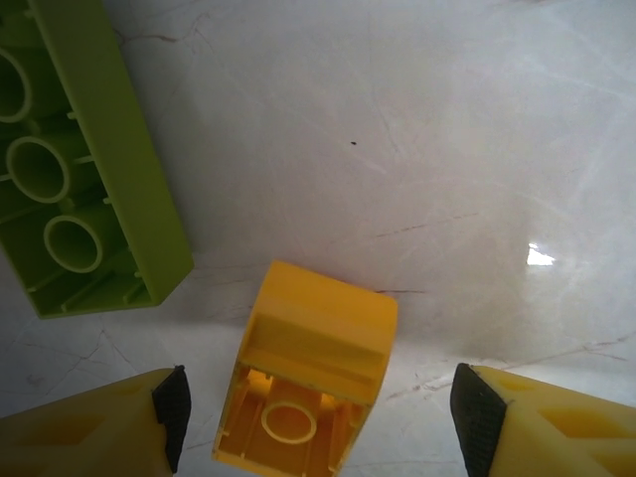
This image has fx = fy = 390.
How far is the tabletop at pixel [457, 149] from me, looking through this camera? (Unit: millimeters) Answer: 83 millimetres.
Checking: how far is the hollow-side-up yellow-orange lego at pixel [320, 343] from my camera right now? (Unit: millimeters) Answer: 84 millimetres.
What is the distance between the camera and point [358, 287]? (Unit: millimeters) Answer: 94 millimetres.
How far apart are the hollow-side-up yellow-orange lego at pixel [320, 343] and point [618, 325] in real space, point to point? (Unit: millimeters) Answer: 73 millimetres.
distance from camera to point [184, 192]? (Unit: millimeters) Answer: 96 millimetres.
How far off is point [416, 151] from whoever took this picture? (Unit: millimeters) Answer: 84 millimetres.
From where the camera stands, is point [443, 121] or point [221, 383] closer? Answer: Point [443, 121].
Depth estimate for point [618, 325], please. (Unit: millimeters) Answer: 93 millimetres.
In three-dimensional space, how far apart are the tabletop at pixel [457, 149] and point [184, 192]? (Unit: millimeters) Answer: 64 millimetres.
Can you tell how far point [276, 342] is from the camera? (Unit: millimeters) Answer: 85 millimetres.
